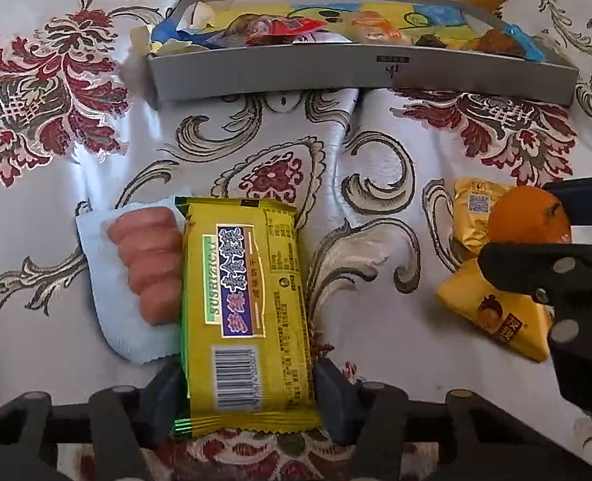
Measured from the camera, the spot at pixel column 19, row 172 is 199 mm away.
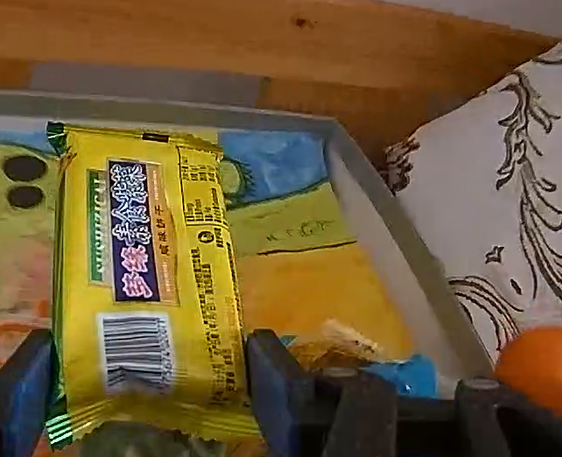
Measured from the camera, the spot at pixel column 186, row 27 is 359 mm away.
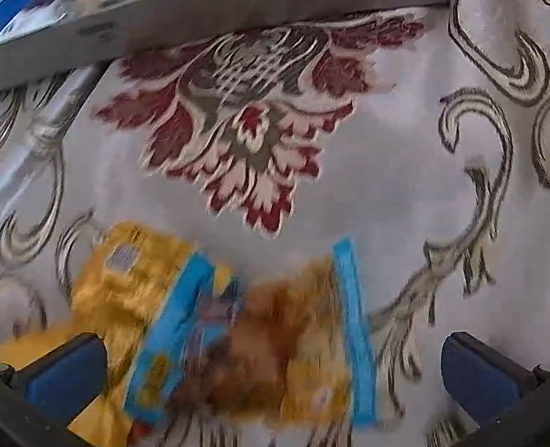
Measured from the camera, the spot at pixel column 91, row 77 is 289 mm away.
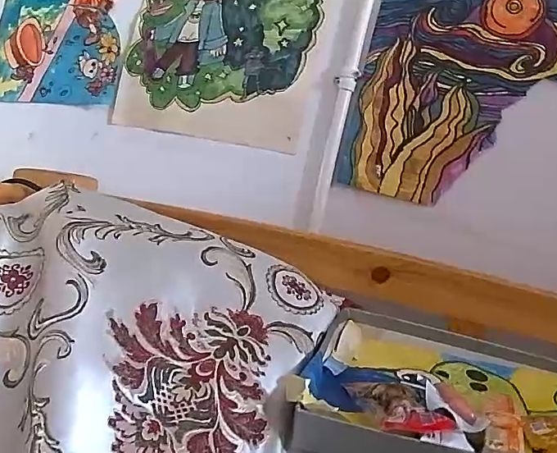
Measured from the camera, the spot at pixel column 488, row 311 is 662 mm away.
